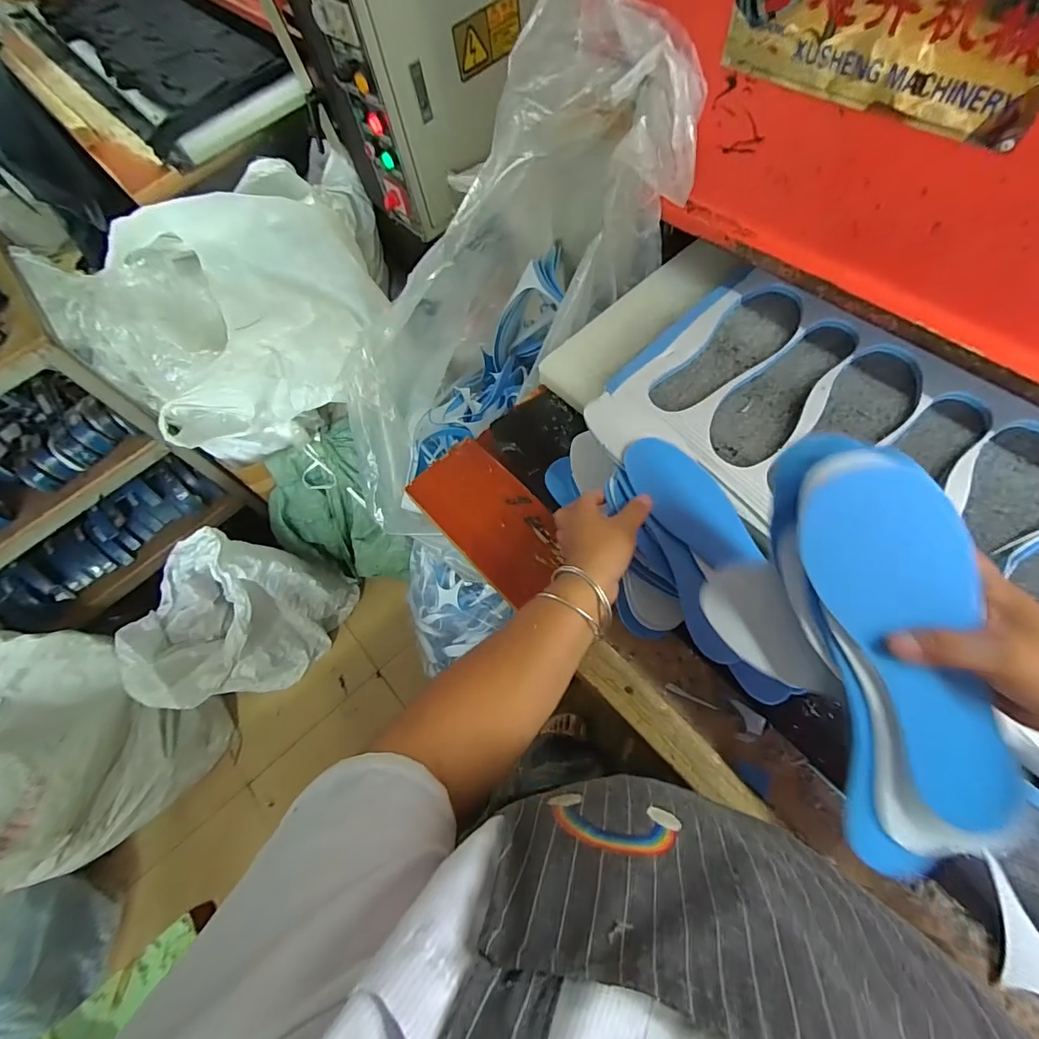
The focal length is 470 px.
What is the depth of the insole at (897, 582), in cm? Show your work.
Opposite edges: (826, 456), (1015, 820)
Real size ≈ 27.0 cm
Apparent size = √((1015 − 826)² + (820 − 456)²) = 410 px
Depth = focal length × real size ÷ apparent size = 470 × 27.0 ÷ 410 = 31.0 cm
